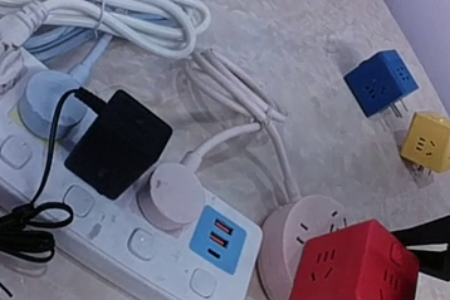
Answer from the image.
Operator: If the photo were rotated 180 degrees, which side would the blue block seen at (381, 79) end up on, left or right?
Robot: left
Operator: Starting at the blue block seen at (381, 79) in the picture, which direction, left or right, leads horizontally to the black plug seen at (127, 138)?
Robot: left
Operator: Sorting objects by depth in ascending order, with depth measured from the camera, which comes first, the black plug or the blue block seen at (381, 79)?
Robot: the black plug
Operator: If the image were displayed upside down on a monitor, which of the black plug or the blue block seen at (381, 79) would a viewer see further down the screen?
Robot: the blue block
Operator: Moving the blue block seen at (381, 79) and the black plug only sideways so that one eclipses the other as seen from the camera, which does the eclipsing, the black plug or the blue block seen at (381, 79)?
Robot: the black plug
